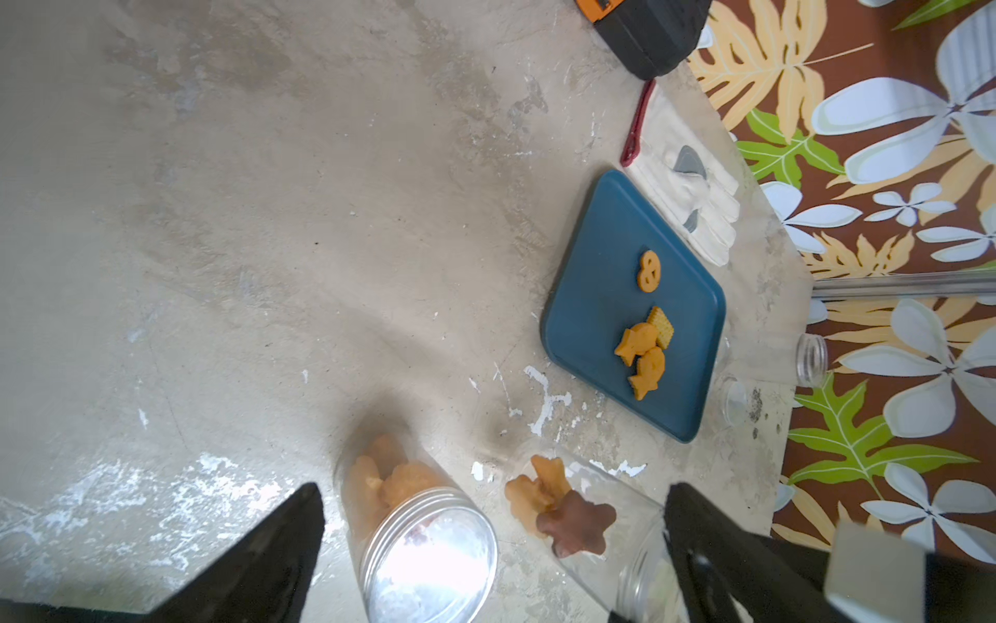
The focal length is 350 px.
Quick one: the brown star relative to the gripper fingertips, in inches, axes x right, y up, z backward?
(2.2, -3.2, -5.3)

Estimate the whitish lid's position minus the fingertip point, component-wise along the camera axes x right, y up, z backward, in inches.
(-1.2, -2.2, -2.5)

